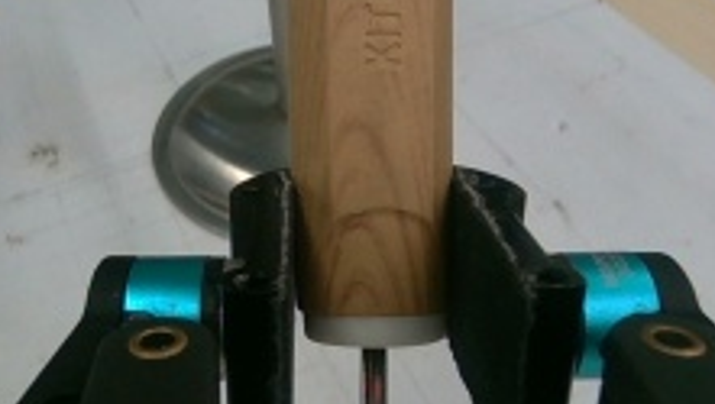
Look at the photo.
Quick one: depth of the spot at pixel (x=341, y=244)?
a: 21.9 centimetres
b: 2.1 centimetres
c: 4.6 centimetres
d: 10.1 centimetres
d
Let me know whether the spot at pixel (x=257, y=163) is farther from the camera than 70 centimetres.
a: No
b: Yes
a
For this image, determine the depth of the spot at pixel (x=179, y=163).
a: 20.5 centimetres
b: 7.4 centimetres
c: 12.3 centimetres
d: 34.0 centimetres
d
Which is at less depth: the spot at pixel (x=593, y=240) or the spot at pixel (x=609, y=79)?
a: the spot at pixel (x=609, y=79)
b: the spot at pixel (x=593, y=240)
b
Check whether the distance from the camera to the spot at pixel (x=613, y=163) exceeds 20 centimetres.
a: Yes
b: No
a
